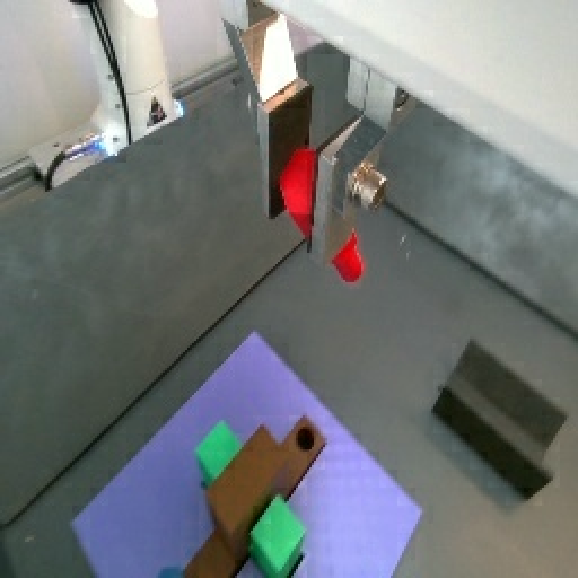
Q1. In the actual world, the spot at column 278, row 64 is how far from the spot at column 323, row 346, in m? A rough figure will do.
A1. 0.39 metres.

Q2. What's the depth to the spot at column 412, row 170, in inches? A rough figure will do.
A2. 25 inches.

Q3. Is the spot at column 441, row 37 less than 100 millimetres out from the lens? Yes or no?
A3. Yes.

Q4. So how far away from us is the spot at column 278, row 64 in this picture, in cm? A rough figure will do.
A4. 12 centimetres.

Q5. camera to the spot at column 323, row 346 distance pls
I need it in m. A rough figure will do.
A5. 0.49 metres.

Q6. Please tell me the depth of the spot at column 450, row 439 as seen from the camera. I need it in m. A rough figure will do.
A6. 0.43 metres.

